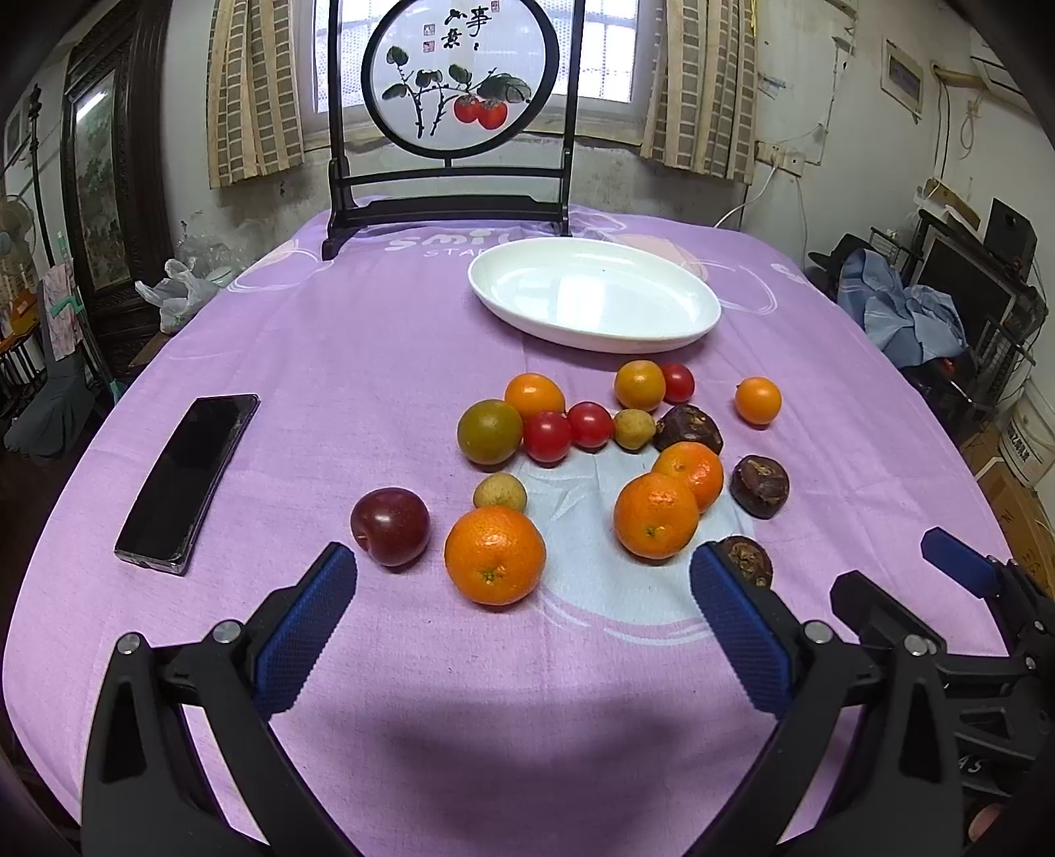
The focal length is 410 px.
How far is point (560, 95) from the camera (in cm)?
86.5
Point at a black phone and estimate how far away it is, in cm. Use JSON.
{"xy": [206, 430], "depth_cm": 24.3}
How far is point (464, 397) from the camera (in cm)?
28.8
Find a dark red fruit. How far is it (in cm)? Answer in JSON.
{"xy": [390, 519], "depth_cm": 17.8}
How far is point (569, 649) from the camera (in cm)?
16.6
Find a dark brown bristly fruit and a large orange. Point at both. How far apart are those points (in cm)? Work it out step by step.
Dark brown bristly fruit: pixel (759, 486), depth: about 21.5 cm
Large orange: pixel (492, 552), depth: about 16.2 cm
Offset across the image: about 15.8 cm
Depth offset = 21.5 - 16.2 = 5.3 cm
Straight-line distance = sqrt(offset across the image^2 + depth offset^2) = sqrt(15.8^2 + 5.3^2) = 16.7 cm
